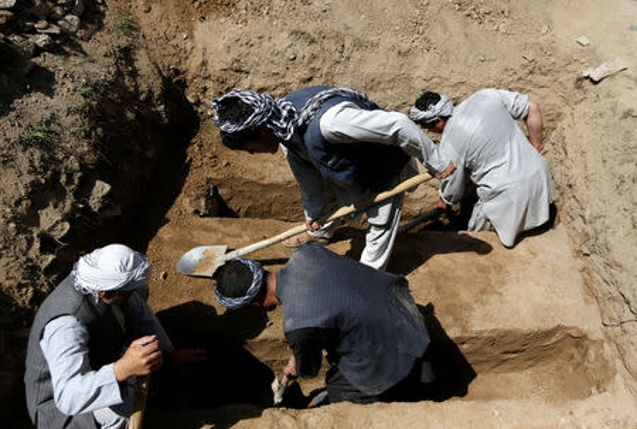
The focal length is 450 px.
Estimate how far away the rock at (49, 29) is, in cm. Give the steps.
Edges: (35, 28), (61, 29)
True size ≈ 23.2 cm
Size in pixels = √((61 - 35)² + (29 - 28)²) = 26 px
Distance = focal length × true size / size in pixels = 450 × 23.2 / 26 = 401.5 cm
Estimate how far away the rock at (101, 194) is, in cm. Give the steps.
Edges: (104, 181), (94, 212)
True size ≈ 26.8 cm
Size in pixels = √((104 - 94)² + (212 - 181)²) = 33 px
Distance = focal length × true size / size in pixels = 450 × 26.8 / 33 = 365.5 cm
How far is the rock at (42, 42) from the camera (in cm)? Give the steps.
Edges: (32, 41), (53, 41)
True size ≈ 18.9 cm
Size in pixels = 53 - 32 = 21 px
Distance = focal length × true size / size in pixels = 450 × 18.9 / 21 = 405.0 cm
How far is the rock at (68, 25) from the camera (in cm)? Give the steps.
Edges: (57, 22), (80, 22)
True size ≈ 22.4 cm
Size in pixels = 80 - 57 = 23 px
Distance = focal length × true size / size in pixels = 450 × 22.4 / 23 = 438.3 cm
